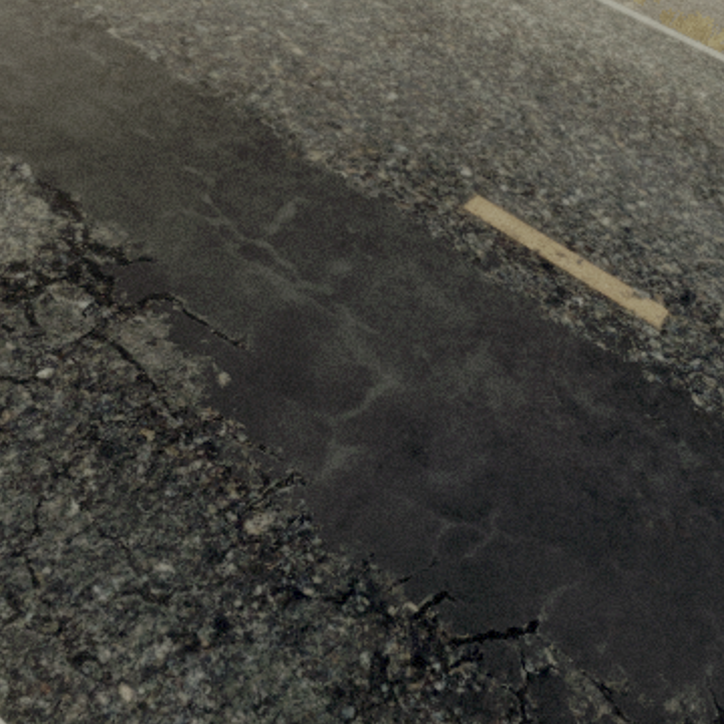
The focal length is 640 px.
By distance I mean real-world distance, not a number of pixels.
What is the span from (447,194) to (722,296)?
6.43 ft

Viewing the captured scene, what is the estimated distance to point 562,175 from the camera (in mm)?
4481

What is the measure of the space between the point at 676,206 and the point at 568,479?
243 cm

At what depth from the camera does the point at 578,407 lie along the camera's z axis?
343cm

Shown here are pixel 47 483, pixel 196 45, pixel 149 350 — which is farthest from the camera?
pixel 196 45

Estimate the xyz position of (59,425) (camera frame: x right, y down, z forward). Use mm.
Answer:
(-1429, 300, 3436)

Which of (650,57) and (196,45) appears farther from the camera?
(650,57)

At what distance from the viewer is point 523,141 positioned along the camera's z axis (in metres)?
4.68

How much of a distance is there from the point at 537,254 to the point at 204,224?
2.09 meters

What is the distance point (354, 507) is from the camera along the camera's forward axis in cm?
317

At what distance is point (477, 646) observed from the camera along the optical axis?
9.25 feet

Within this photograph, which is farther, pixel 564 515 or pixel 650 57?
pixel 650 57

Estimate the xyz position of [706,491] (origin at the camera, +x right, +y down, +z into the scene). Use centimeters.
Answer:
(181, 68, 315)

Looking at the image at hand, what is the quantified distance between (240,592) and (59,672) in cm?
72

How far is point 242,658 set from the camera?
2.85 metres

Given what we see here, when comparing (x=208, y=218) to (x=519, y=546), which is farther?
(x=208, y=218)

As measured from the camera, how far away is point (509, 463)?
10.7ft

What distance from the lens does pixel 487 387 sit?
11.5ft

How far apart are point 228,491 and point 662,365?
249cm

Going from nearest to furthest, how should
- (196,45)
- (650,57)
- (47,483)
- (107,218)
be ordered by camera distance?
(47,483)
(107,218)
(196,45)
(650,57)

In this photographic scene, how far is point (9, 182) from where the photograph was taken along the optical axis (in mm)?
4307

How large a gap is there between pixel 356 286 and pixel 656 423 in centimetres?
190

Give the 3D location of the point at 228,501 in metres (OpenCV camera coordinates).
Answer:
(-0.60, 0.65, 3.20)
